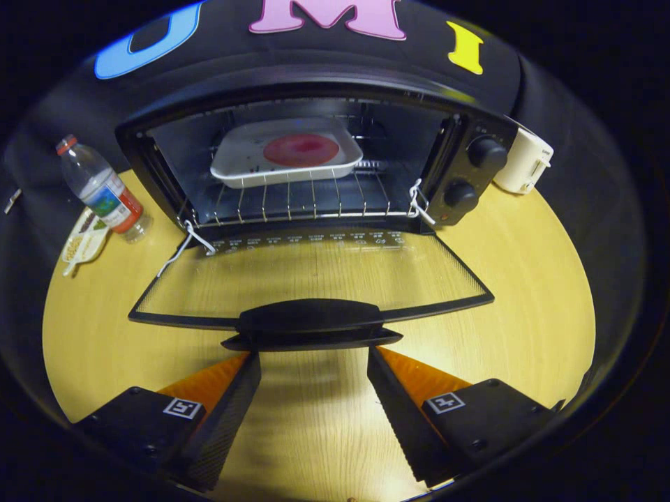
- lens-to-point (192, 358) distance: 0.156 meters
- lens-to-point (504, 284) distance: 0.227 meters
- lens-to-point (211, 348) distance: 0.164 meters
- lens-to-point (191, 246) distance: 0.207 meters
